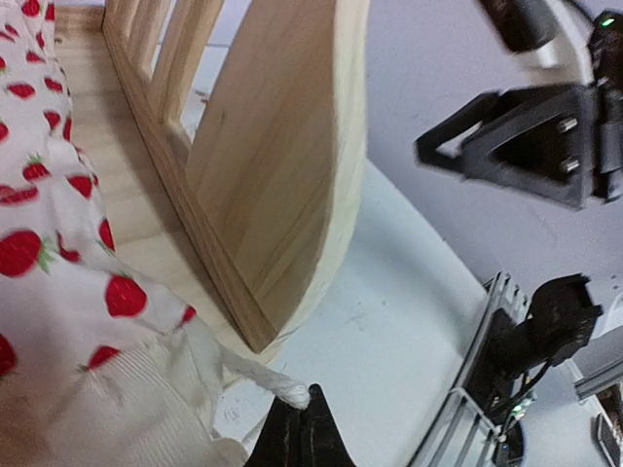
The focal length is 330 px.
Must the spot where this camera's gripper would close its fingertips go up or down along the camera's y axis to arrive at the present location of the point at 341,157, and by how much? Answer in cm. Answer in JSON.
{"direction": "up", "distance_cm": 7.3}

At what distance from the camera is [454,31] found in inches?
17.47

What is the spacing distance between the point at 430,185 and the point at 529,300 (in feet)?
0.906

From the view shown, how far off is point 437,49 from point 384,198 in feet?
0.903

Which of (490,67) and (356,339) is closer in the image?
(356,339)

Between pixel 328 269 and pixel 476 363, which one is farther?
pixel 476 363

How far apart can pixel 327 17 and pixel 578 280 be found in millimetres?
391

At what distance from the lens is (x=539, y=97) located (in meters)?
0.131

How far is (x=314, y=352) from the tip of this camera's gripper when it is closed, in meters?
0.194

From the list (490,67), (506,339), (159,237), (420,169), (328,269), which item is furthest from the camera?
(420,169)

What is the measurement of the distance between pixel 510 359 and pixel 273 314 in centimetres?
36.2

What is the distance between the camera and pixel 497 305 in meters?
0.461

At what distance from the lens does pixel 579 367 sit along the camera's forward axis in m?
0.450

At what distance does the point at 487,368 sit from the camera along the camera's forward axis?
34.4 centimetres

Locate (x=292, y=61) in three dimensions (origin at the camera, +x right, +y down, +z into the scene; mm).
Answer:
(-4, -53, 98)

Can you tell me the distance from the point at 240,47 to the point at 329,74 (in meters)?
0.047

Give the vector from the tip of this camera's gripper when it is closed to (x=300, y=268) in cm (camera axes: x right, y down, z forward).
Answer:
(0.0, -3.9, 2.2)

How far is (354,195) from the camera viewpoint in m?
0.106

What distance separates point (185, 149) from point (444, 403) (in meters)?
0.343

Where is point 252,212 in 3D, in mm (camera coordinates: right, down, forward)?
(-20, -6, 128)

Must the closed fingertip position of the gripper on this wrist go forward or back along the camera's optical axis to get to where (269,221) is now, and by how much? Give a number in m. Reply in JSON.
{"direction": "forward", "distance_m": 0.028}

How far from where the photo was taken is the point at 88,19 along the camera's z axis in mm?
251

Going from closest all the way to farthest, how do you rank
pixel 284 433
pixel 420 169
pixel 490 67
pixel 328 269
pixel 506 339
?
pixel 284 433
pixel 328 269
pixel 506 339
pixel 490 67
pixel 420 169

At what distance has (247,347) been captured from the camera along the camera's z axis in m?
0.149

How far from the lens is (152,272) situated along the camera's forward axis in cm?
14.9

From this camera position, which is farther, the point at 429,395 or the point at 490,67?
the point at 490,67

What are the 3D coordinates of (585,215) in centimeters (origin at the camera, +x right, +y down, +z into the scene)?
(44.7, -2.1, 39.5)
